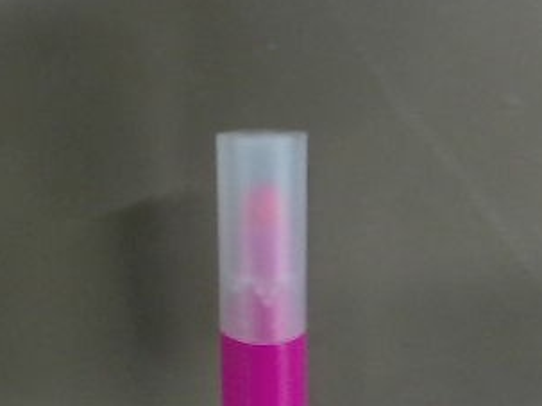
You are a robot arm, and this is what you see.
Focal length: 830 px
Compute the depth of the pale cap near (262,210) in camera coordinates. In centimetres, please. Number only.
14.1

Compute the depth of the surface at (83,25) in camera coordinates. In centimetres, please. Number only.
15.0

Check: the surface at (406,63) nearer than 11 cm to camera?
No.

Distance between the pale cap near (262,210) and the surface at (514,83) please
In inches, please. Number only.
2.1

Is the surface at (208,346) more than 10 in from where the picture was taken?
No.

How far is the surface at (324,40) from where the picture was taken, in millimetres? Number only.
154

